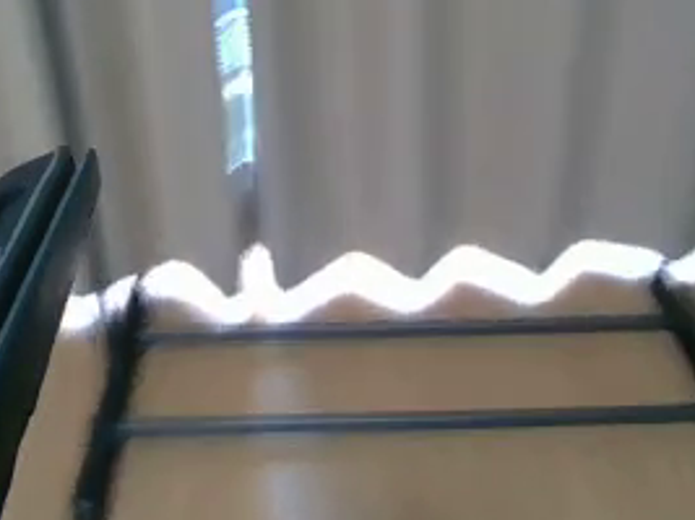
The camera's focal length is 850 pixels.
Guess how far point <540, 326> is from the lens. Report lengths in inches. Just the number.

44.9

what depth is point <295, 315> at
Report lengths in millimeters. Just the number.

1176

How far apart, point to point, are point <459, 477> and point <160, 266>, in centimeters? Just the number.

52.0

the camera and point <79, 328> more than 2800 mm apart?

No.

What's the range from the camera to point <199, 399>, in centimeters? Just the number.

105.7

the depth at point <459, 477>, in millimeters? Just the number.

966

